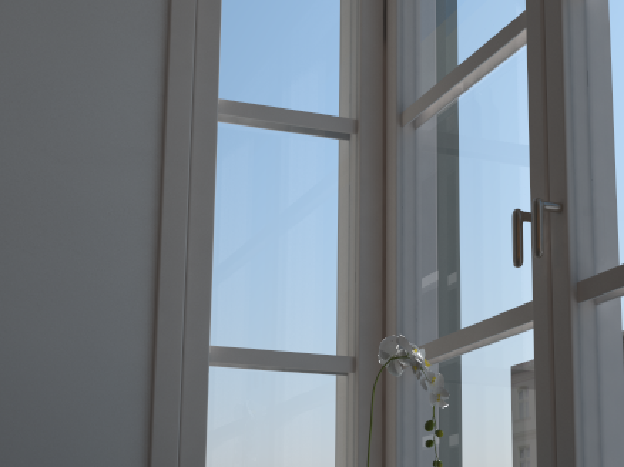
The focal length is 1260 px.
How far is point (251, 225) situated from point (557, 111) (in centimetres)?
2858

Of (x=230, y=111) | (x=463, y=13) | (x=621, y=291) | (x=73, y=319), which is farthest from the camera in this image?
(x=463, y=13)

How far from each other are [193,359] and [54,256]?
0.34 m

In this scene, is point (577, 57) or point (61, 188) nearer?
point (61, 188)

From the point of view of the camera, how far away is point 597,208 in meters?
35.3

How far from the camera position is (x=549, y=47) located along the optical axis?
2124 mm

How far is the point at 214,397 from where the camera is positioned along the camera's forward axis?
29.9 metres

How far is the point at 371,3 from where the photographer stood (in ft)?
9.39

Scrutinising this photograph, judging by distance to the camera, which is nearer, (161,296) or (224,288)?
(161,296)

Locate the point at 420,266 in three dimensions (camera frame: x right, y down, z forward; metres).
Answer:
(3.13, 0.97, 36.04)

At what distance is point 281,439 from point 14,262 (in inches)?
1108

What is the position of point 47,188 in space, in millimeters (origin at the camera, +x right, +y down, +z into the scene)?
(-518, -87, 2507)

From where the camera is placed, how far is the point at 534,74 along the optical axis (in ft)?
7.09

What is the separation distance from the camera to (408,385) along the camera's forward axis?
20.0m

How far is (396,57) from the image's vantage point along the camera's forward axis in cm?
278

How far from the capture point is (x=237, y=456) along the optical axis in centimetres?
2979

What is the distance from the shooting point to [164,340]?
98.2 inches

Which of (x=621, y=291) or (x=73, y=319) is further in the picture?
(x=621, y=291)

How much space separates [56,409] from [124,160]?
524 mm

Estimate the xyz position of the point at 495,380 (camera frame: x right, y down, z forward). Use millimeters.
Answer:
(4053, 3266, 27623)

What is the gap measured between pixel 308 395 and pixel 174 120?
2820 cm

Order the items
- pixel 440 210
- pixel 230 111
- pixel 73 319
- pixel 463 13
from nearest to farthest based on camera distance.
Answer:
1. pixel 73 319
2. pixel 230 111
3. pixel 463 13
4. pixel 440 210

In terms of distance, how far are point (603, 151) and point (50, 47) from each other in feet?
111
